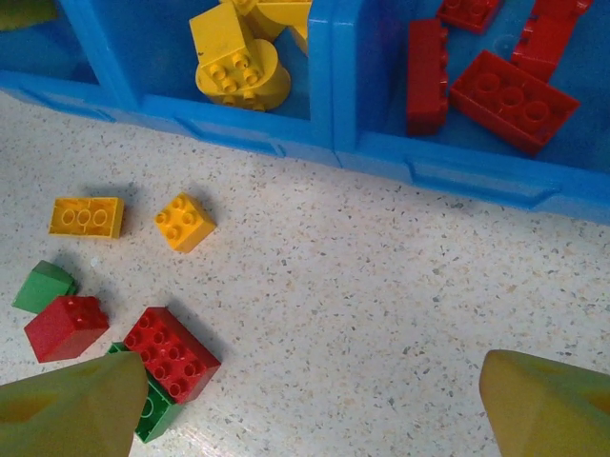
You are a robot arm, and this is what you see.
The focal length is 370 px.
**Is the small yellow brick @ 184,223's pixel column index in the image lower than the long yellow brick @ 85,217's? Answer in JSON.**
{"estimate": "no"}

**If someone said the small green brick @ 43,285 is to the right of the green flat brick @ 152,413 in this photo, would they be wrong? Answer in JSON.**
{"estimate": "yes"}

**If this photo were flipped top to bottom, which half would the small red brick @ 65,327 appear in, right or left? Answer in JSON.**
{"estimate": "left"}

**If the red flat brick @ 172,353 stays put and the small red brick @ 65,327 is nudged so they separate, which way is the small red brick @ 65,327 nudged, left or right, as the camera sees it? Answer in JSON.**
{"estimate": "left"}

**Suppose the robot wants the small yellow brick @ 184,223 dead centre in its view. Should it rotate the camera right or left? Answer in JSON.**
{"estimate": "left"}

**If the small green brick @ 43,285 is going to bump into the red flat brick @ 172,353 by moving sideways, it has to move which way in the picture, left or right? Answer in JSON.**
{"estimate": "right"}

